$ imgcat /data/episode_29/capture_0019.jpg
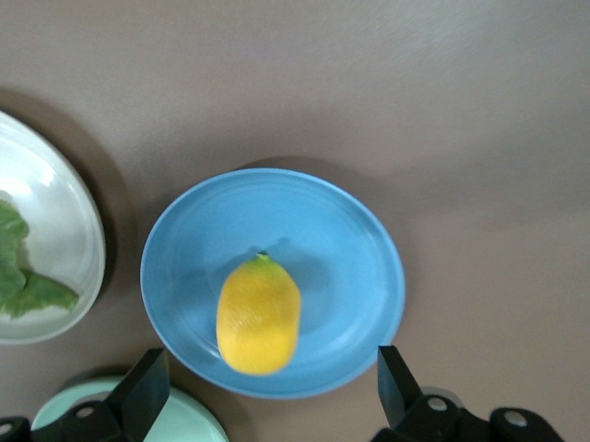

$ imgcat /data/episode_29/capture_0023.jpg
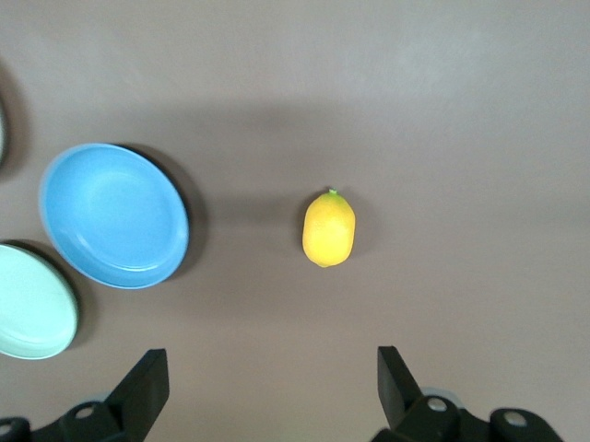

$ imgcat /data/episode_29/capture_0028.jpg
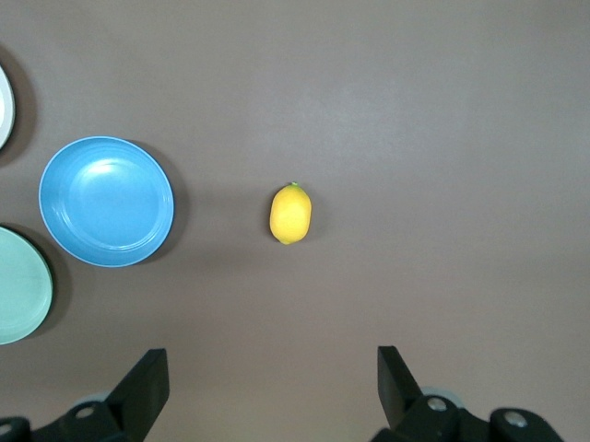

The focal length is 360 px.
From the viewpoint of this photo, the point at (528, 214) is 0.582 m away.
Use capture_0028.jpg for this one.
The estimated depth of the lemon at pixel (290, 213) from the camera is 0.506 m.
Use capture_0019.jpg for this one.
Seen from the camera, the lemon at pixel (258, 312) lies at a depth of 0.228 m.
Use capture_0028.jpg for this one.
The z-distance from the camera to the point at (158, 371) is 0.139 m.
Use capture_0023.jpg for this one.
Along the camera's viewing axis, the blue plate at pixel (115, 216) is 0.480 m out.
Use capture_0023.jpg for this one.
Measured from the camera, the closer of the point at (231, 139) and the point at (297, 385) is the point at (231, 139).
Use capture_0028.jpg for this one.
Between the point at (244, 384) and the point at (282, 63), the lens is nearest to the point at (282, 63).
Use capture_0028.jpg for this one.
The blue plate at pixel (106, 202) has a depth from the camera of 0.549 m.
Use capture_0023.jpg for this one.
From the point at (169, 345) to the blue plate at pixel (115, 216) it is 0.218 m.
